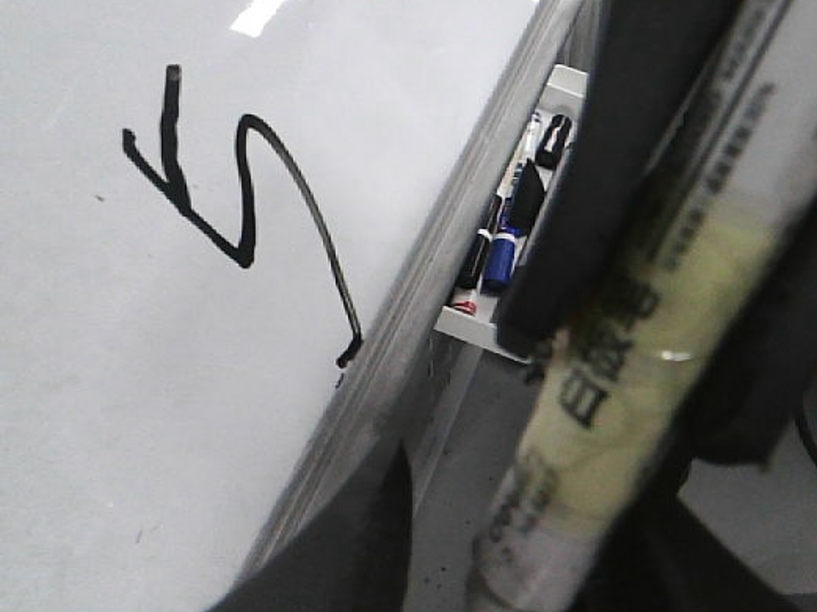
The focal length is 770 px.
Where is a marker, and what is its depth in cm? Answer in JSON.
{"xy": [813, 44], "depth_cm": 7.6}
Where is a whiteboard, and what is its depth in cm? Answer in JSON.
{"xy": [176, 328], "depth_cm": 19.6}
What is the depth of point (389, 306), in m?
0.252
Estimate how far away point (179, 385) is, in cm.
19.4
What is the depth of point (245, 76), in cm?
22.2
